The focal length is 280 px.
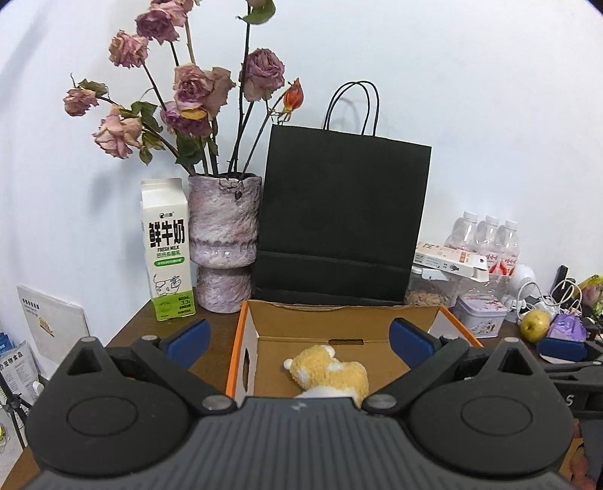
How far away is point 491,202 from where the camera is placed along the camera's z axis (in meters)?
0.52

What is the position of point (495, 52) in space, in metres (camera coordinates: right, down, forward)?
(0.449, -0.456, 0.402)

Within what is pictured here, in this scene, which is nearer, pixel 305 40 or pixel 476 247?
pixel 305 40

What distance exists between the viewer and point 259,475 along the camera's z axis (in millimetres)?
37

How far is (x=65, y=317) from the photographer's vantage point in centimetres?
65.8

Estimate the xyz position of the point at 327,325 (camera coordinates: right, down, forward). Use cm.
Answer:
(4.3, 11.6, 42.9)

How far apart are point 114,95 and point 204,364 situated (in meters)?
0.61

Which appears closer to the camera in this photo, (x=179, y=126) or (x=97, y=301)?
(x=179, y=126)

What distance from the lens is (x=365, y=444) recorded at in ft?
0.15

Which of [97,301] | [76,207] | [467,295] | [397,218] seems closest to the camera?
[397,218]

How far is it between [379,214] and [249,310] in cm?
24.6

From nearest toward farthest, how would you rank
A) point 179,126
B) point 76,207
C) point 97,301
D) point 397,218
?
point 179,126
point 397,218
point 76,207
point 97,301

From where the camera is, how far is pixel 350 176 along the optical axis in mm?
414

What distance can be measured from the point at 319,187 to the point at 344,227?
74 mm

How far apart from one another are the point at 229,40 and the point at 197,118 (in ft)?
0.97

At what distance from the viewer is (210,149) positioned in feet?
1.23

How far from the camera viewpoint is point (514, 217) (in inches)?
20.53

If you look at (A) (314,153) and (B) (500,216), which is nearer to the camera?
(A) (314,153)

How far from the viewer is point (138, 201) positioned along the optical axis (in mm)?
548

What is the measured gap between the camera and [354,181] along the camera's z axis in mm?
415

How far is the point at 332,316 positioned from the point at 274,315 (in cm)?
8.9

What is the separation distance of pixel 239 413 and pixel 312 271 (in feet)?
1.33

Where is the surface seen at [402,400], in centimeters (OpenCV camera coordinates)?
(2.5, 3.7, 6.0)
